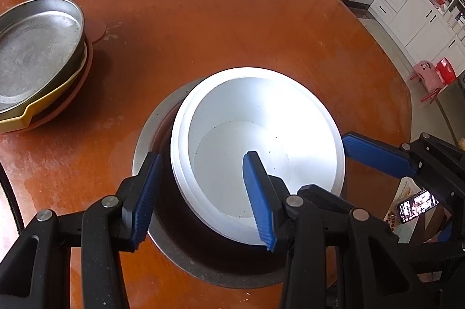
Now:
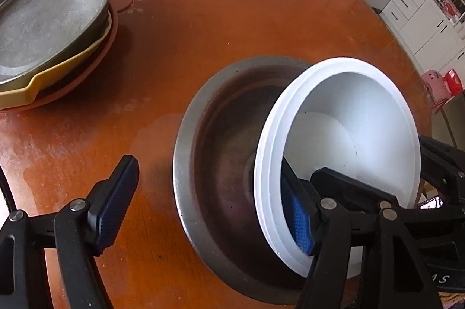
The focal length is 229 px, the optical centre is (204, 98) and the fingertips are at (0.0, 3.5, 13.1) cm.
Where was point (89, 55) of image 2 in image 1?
[71, 84]
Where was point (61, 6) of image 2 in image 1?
[46, 39]
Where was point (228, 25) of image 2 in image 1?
[196, 44]
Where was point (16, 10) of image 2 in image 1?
[8, 44]
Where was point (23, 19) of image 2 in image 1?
[14, 52]
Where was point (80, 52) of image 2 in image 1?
[64, 82]
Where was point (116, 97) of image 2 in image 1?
[96, 116]
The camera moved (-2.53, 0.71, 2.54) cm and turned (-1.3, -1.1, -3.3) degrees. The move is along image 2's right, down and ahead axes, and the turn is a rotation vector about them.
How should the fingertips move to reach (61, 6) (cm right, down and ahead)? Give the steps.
Same point in image 1: (46, 39)
Lens distortion: too large to triangulate
Depth ~ 15.0 cm
Right of the camera ~ -11.8 cm
Down from the camera ~ -7.6 cm
From the fingertips = (right, down, depth) - fingertips = (-11.8, -7.6, 15.0) - (0.0, 3.5, 13.1) = (-11.8, -11.1, 1.9) cm
Would closing now pinch that exact spot? no
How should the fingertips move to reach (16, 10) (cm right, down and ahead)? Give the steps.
Same point in image 1: (8, 44)
Lens distortion: too large to triangulate
Depth ~ 14.0 cm
Right of the camera ~ -16.6 cm
Down from the camera ~ -7.8 cm
From the fingertips = (right, down, depth) - fingertips = (-16.6, -7.8, 14.0) - (0.0, 3.5, 13.1) = (-16.6, -11.3, 0.9) cm
Would closing now pinch that exact spot? no
